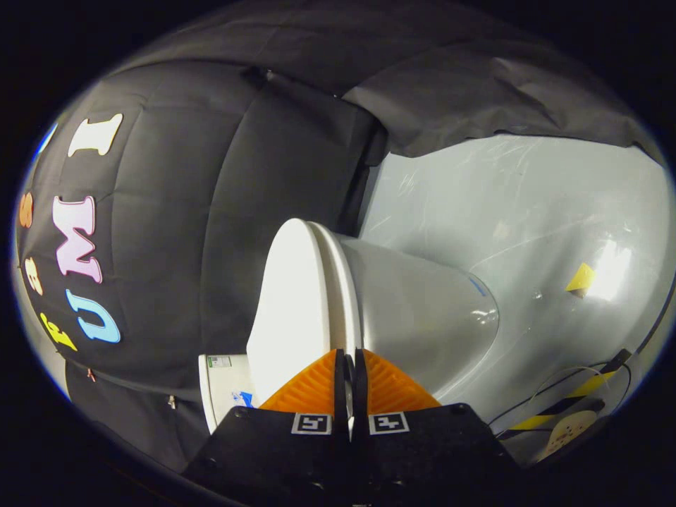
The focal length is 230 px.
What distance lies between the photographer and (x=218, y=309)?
774 mm

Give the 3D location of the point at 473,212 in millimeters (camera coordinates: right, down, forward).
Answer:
(268, -97, 399)

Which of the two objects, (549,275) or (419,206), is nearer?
(549,275)

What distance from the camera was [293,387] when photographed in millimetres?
89

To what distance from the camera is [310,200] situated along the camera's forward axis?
2.403ft

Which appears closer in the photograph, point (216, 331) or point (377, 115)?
point (377, 115)

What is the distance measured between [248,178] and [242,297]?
48.3 cm

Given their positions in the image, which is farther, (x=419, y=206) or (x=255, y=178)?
(x=255, y=178)

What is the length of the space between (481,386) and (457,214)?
1.318 feet

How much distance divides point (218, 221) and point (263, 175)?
0.666 feet

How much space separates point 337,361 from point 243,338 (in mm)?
952

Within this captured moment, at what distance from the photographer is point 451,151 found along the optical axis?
0.46 meters

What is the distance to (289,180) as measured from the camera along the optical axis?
667 millimetres

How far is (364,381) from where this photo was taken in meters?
0.09

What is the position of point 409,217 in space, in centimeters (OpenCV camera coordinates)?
(18.8, -11.0, 58.3)

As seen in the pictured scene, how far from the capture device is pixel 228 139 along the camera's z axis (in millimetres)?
519

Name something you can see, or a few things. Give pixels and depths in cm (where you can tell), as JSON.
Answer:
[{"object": "small yellow marker", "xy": [580, 278]}, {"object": "toilet lid", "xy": [297, 302]}, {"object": "yellow-and-black striped strip", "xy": [568, 402]}, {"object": "bowl", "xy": [416, 316]}, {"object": "black cloth wall", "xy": [233, 175], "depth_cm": 58.0}, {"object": "cistern", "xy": [226, 394], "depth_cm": 37.5}]

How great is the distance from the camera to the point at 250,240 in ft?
2.31
